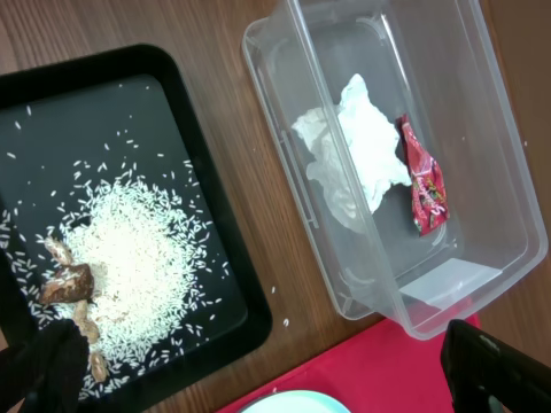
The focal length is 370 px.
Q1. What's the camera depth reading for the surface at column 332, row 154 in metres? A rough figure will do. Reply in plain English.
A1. It's about 0.33 m away.

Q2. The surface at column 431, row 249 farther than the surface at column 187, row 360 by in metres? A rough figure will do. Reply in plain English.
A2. Estimated 0.11 m.

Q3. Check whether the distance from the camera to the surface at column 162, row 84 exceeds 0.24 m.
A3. Yes

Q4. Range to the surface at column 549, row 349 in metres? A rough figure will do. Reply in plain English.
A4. That's 0.53 m.

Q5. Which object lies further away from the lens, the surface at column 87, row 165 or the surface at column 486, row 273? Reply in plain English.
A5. The surface at column 486, row 273, it's more distant.

